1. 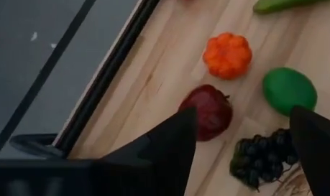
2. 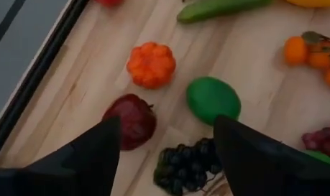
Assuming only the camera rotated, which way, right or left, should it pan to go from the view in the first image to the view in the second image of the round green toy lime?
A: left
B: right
B
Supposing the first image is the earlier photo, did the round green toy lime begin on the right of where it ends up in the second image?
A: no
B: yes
B
